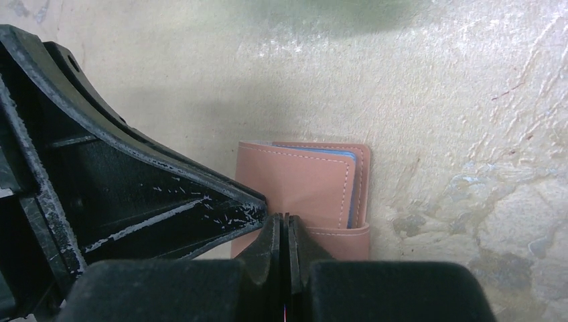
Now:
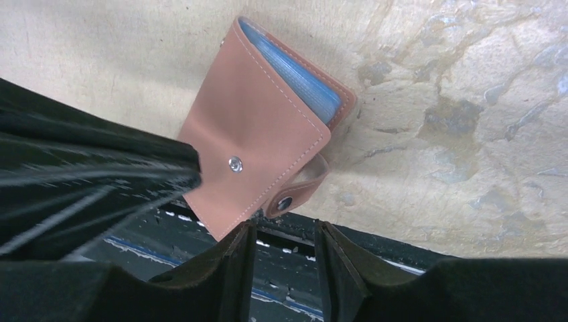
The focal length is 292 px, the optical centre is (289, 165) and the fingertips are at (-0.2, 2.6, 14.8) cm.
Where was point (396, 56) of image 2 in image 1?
[428, 210]
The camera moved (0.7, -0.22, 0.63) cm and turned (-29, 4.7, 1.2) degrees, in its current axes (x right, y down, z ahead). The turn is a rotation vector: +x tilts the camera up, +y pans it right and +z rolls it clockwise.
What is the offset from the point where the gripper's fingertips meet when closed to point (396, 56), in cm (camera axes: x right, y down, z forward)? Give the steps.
Match in image 1: (428, 210)
Lens distortion: small
Without the rotation = (428, 210) rotated by (29, -4.7, -1.2) degrees = (405, 56)
Parallax in x = 405 - 396 = 9 px, too small to triangulate
Estimated depth ≈ 13.8 cm
Right of the camera = (x - centre x) · depth / focal length = (396 - 289) · 13.8 / 292 = 5.1 cm
Down from the camera = (y - centre y) · depth / focal length = (56 - 165) · 13.8 / 292 = -5.2 cm
Offset = (right, down, depth) - fingertips = (5.1, -5.2, 13.8) - (-0.2, 2.6, 14.8) = (5.3, -7.8, -1.0) cm
Would closing now pinch that exact spot? no
